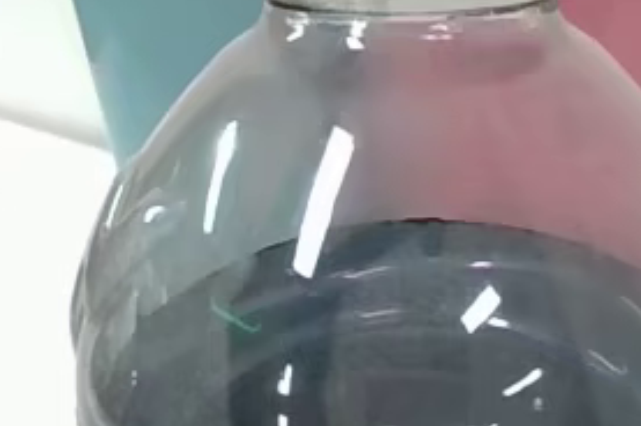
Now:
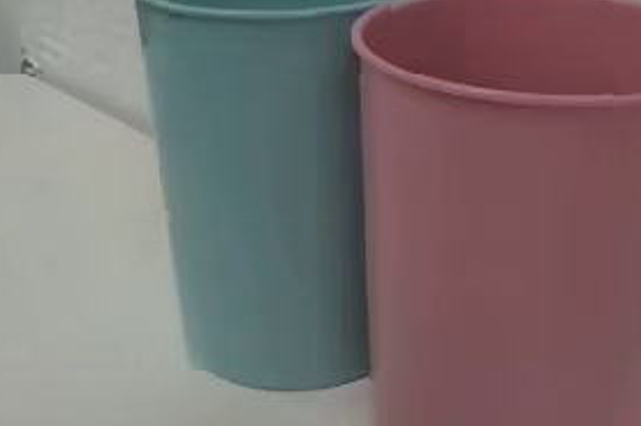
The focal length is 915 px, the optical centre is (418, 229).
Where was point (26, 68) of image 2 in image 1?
out of view
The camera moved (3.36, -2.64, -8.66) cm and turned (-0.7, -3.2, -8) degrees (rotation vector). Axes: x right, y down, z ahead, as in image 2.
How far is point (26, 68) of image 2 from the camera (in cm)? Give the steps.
In image 1: out of view, so can't triangulate
Depth: about 99.2 cm
